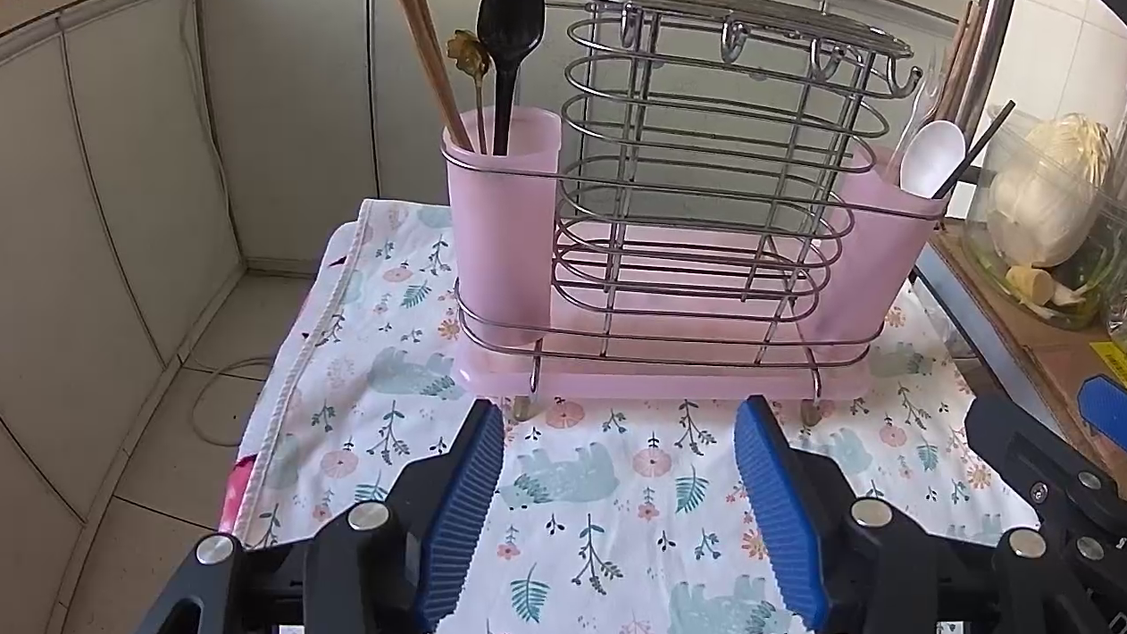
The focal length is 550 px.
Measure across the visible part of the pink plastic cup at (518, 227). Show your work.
Physical size ≈ 5.2 cm
Edges: (453, 227), (554, 227)
Apparent size = 554 − 453 = 101 px
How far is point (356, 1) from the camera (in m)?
0.792
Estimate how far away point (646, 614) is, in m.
0.233
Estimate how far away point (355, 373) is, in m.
0.316
